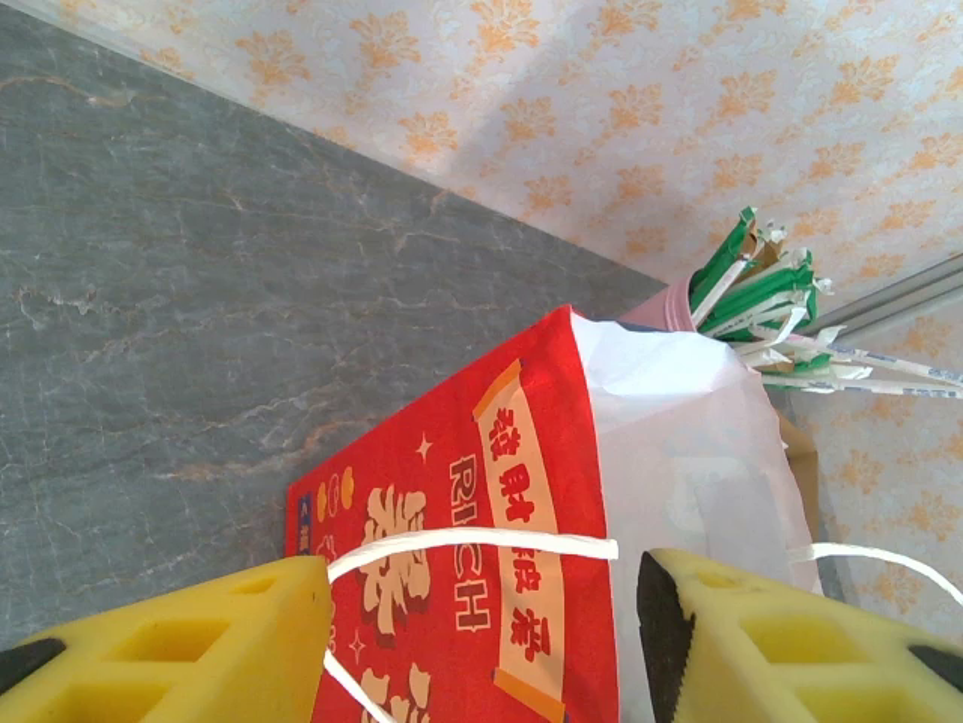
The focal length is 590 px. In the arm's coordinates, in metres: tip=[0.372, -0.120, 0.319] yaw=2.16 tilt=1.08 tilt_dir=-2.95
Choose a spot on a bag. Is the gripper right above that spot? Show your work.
Bag: at (489, 613)
Spot straight below the gripper: (156, 654)
Error right in the image ≈ 0.064 m
Error up in the image ≈ 0.007 m
Image right, in the arm's axes = (cos(yaw), sin(yaw)) = (cos(2.16), sin(2.16)) = (-0.556, 0.831)
Image up, in the arm's axes = (-sin(yaw), cos(yaw)) = (-0.831, -0.556)
Move = error right × image right + error up × image up = 0.064 × (-0.556, 0.831) + 0.007 × (-0.831, -0.556) = (-0.041, 0.049) m
Goal = tip + move = (0.372, -0.120) + (-0.041, 0.049) = (0.331, -0.071) m
Length of the move = √((-0.041)² + 0.049²) = 0.064 m
Lined up (within 0.02 m)? 0.064 ≥ 0.02, so no
